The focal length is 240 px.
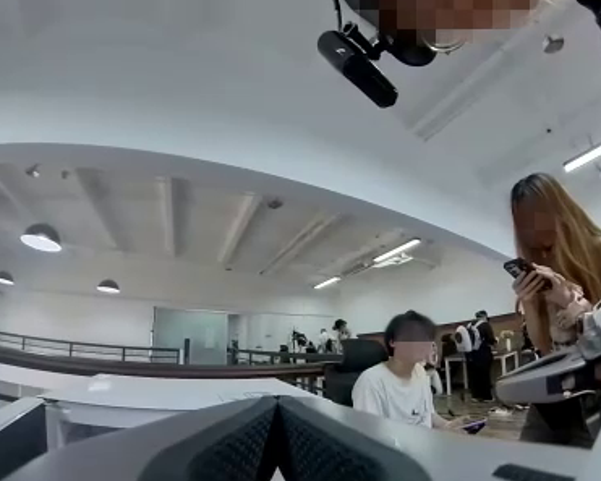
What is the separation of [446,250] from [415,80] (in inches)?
136.96

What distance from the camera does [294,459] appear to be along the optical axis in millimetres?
76

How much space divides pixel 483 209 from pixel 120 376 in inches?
159.12

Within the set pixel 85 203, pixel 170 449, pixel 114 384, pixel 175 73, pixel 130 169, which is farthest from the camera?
pixel 85 203

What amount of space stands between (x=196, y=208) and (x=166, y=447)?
4.747 meters

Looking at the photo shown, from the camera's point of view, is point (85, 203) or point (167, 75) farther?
point (85, 203)

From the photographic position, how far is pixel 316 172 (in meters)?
1.775

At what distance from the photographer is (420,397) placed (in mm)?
926

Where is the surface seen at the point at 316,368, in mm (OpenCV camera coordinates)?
(96, 673, 1183)

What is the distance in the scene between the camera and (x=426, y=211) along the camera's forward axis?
7.498ft

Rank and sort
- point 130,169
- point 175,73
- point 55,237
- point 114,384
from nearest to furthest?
point 114,384 → point 130,169 → point 175,73 → point 55,237

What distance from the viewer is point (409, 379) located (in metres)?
0.966

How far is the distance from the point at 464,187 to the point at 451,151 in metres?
0.540

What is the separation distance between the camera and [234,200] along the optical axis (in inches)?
168.17

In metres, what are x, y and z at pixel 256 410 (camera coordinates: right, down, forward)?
(-0.017, 0.068, 0.082)

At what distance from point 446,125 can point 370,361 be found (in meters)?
2.999

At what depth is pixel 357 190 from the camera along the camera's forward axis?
190.2cm

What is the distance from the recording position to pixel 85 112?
1158 millimetres

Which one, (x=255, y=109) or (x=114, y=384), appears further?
(x=255, y=109)

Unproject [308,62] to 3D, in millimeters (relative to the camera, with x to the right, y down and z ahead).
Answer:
(109, -1764, 2221)

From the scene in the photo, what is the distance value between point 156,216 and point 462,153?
17.090 ft

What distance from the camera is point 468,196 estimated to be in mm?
2959

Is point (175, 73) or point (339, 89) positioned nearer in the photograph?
point (175, 73)
